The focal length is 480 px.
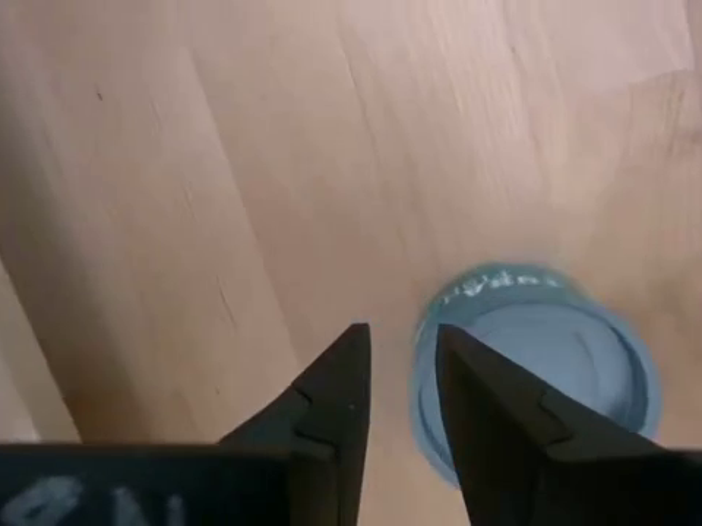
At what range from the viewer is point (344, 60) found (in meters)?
0.141

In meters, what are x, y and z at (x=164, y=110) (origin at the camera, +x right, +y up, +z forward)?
(-0.060, 0.049, 0.151)

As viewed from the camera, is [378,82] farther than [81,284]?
No

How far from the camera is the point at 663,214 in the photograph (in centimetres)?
14.0

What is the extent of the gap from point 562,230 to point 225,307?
114 mm

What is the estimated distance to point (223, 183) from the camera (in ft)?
0.505

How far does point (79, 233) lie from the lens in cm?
16.4

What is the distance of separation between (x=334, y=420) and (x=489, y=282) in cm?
9.9

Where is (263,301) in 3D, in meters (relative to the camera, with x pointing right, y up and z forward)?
(-0.030, -0.013, 0.162)

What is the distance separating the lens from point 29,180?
0.162 meters

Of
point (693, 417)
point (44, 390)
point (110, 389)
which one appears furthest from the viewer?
point (110, 389)

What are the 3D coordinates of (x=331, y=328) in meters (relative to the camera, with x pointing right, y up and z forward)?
(-0.007, -0.022, 0.161)

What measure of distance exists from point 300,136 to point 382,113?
27mm

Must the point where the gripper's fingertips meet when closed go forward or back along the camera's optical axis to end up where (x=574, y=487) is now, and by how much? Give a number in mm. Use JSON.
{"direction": "back", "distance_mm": 62}

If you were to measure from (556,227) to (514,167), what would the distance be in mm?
23

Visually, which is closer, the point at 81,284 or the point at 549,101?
the point at 549,101

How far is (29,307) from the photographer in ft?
0.569

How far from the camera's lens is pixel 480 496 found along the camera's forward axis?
72mm

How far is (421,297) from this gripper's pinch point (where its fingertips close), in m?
0.048

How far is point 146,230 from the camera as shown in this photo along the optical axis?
161mm

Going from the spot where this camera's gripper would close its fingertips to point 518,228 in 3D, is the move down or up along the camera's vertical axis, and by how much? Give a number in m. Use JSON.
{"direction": "up", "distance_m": 0.029}

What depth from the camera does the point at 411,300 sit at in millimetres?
156

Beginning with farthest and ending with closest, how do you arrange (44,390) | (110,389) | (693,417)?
(110,389)
(693,417)
(44,390)

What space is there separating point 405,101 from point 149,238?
9.7cm

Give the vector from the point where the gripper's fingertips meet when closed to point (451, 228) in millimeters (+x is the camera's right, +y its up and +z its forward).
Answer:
(20, 29, 40)

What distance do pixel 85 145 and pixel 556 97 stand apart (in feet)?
0.495
